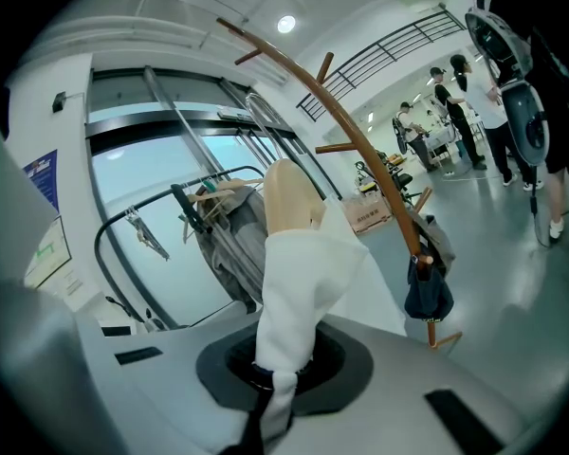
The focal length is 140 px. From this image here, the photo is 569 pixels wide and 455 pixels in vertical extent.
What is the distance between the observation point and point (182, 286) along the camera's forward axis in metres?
0.722

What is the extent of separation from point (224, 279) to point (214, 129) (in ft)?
5.602

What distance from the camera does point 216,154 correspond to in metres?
1.349

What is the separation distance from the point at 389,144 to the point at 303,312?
5100 millimetres

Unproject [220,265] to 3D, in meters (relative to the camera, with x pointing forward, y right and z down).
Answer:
(0.725, -0.347, 0.205)

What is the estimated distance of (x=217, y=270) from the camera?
28.26 inches

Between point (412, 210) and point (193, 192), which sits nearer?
point (412, 210)

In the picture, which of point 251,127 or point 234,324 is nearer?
point 234,324

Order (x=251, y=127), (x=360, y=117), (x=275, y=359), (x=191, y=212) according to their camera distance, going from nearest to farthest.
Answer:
(x=275, y=359)
(x=191, y=212)
(x=251, y=127)
(x=360, y=117)

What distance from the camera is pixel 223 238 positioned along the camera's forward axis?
2.317ft

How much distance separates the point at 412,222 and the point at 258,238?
2.007 ft

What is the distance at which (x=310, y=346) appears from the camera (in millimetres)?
64

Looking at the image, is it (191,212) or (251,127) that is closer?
(191,212)

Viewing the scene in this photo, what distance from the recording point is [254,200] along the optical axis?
645mm

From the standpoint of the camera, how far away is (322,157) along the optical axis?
10.215 ft

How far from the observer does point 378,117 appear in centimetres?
308.7

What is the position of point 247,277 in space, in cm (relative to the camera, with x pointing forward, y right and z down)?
(73.9, -19.9, 26.8)

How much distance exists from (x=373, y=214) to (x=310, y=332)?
263.5cm

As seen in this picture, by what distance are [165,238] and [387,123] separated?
531.5cm

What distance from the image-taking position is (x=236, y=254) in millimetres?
712

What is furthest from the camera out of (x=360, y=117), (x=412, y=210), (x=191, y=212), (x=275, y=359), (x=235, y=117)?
(x=360, y=117)

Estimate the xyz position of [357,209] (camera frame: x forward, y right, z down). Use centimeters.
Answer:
(231.9, 126.1, -33.3)

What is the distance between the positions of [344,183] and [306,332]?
353.0 centimetres
